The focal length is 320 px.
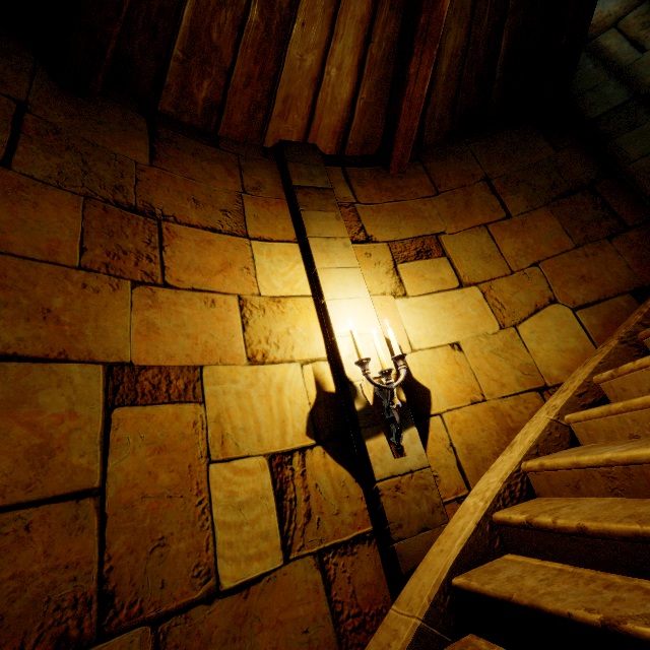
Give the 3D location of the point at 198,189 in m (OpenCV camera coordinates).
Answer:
(-1.19, -1.27, 3.05)

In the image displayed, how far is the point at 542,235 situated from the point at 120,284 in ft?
13.5

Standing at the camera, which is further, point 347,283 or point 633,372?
point 347,283

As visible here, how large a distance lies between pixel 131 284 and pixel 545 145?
4.77 metres

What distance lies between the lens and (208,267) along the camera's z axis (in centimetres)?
269

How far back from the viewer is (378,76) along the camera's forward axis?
347 centimetres

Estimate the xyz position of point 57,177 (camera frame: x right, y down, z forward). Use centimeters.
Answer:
(-182, -100, 221)

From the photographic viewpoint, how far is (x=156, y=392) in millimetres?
1997

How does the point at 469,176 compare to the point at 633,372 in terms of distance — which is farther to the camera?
the point at 469,176

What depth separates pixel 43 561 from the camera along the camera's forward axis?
1.37 metres

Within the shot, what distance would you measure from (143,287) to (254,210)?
1469mm

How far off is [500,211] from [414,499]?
3297 mm

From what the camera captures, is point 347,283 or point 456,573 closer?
point 456,573

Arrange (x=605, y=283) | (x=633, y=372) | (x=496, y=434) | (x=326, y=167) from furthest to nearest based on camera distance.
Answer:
1. (x=326, y=167)
2. (x=605, y=283)
3. (x=496, y=434)
4. (x=633, y=372)

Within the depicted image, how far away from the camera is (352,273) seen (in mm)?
3146

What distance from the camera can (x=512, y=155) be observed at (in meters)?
4.05

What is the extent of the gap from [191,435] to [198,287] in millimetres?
1119

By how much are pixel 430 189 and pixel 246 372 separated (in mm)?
3254

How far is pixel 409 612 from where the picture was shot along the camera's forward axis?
5.92ft

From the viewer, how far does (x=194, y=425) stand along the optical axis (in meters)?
2.04

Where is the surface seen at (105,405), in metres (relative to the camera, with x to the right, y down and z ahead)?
(-1.21, 0.44, 1.79)

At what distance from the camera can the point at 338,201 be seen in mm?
3791

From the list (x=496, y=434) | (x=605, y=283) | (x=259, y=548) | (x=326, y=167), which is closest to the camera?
(x=259, y=548)
